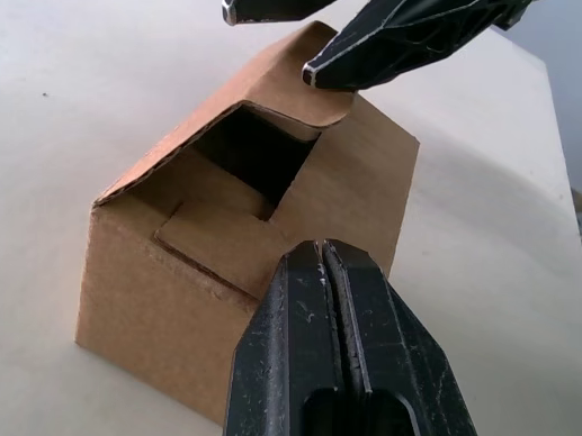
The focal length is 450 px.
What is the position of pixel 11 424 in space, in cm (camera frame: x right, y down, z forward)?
(-7.1, 5.2, 10.9)

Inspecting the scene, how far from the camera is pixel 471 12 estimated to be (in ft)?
0.335

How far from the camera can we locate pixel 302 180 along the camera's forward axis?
0.118m

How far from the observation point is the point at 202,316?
0.098m

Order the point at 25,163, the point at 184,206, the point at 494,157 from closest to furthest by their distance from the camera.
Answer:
the point at 184,206
the point at 25,163
the point at 494,157

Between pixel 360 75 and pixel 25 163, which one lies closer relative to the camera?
pixel 360 75

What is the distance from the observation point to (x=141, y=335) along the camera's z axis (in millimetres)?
109

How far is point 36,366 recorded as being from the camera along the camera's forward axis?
4.69 inches

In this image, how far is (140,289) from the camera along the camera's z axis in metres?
0.099

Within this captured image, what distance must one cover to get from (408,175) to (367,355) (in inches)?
3.94

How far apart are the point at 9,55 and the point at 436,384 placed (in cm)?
22.6

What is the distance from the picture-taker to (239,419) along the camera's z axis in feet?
0.181

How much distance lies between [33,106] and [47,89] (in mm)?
14

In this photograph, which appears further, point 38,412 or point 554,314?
point 554,314

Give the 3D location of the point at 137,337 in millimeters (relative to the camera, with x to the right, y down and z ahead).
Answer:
(-39, 30, 111)

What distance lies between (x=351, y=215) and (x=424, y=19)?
50 mm

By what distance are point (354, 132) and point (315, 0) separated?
0.041 meters

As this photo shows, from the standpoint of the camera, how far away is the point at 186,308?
0.098 m

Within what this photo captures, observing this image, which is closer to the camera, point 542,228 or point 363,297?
point 363,297

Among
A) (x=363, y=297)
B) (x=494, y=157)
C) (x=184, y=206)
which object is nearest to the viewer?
(x=363, y=297)

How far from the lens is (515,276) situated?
0.249 meters

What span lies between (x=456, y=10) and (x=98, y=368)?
13.0 cm

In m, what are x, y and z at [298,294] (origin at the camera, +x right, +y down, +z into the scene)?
(0.001, 0.012, 0.071)
